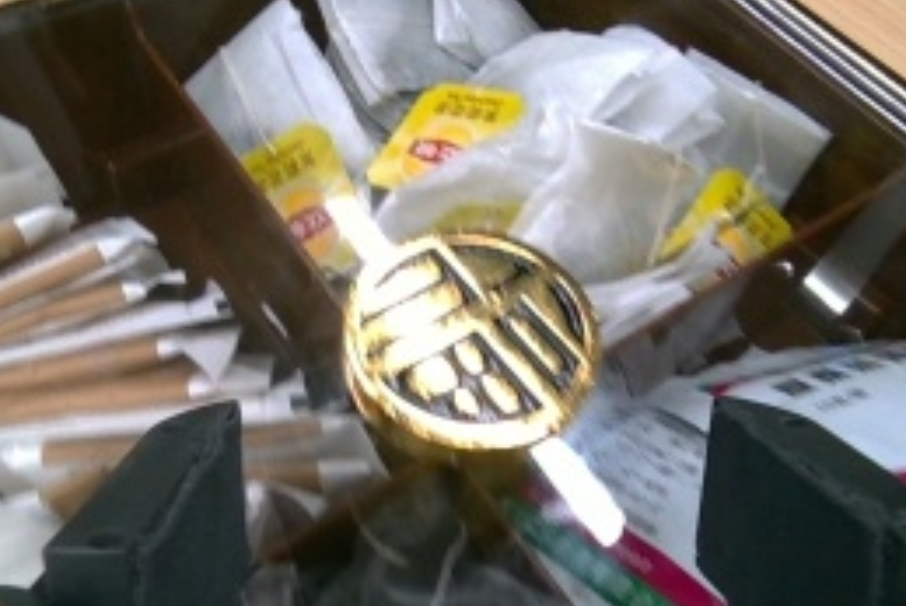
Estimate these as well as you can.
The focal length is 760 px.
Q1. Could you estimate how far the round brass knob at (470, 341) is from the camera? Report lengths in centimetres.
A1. 9.6 centimetres.

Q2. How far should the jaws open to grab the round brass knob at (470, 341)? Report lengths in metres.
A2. 0.033 metres.

